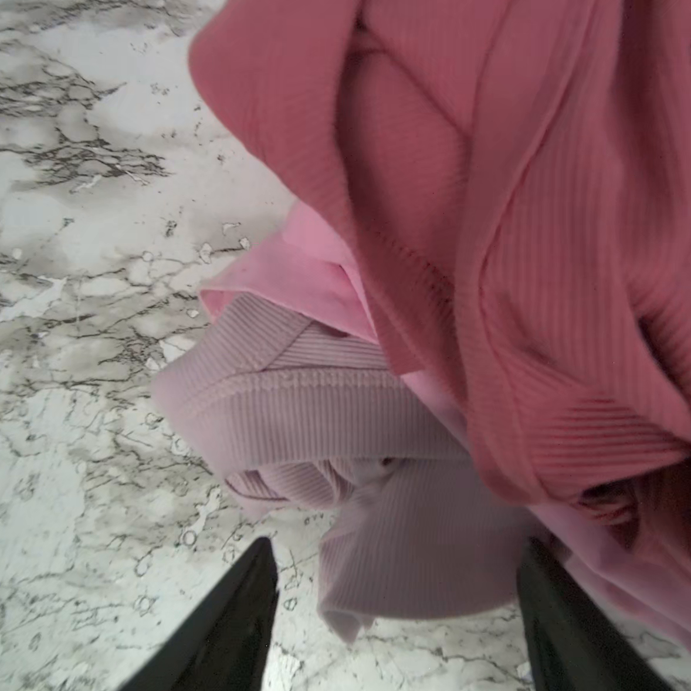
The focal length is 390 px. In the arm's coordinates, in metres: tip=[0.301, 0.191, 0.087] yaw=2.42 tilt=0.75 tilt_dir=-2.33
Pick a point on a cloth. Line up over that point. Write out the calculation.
Cloth: pixel (553, 165)
Going straight down, the gripper lands at: (391, 518)
Gap right in the image ≈ 0.023 m
Gap up in the image ≈ 0.064 m
Image right, in the arm's axes = (cos(yaw), sin(yaw)) = (cos(2.42), sin(2.42)) = (-0.751, 0.661)
Image up, in the arm's axes = (-sin(yaw), cos(yaw)) = (-0.661, -0.751)
Move = gap right · image right + gap up · image up = 0.023 · (-0.751, 0.661) + 0.064 · (-0.661, -0.751) = (-0.060, -0.033) m
Goal = tip + move = (0.301, 0.191) + (-0.060, -0.033) = (0.241, 0.158) m
Distance to move = √((-0.060)² + (-0.033)²) = 0.068 m
Lined up to begin with (within 0.02 m)? 0.068 ≥ 0.02, so no
